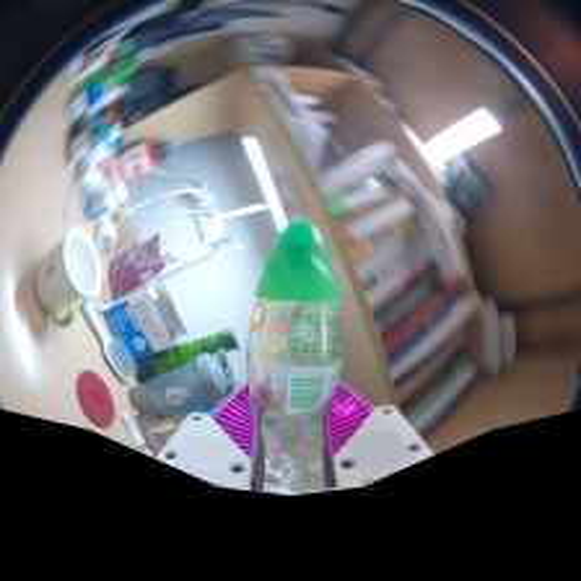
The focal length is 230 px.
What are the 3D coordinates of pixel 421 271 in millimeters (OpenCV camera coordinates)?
(286, -40, 437)

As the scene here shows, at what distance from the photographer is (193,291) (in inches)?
24.86

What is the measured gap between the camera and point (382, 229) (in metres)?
0.403

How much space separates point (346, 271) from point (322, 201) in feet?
0.382

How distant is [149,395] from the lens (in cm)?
31.8

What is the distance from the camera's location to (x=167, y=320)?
1.307ft

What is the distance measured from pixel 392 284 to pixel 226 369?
14.07 inches

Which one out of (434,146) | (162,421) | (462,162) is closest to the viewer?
(162,421)

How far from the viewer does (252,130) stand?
1.473ft

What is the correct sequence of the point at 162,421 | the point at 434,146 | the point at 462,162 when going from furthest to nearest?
the point at 434,146, the point at 462,162, the point at 162,421

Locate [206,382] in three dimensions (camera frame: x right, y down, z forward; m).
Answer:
(-0.142, 0.156, 0.339)

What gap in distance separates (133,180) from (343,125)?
0.688m

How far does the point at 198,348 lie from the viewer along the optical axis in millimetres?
446

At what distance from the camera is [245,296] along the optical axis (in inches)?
26.30

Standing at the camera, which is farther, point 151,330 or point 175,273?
point 175,273

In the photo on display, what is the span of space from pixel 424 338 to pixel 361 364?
0.455 ft

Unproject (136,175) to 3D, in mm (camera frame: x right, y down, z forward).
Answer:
(-416, -308, 442)

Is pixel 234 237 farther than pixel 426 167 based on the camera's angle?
Yes

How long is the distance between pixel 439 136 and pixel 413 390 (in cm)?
72.0

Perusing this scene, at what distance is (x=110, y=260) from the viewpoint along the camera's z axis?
43.0 cm

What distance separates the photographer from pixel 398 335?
391mm

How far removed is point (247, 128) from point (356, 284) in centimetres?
47.8

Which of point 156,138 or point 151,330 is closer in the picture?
point 151,330
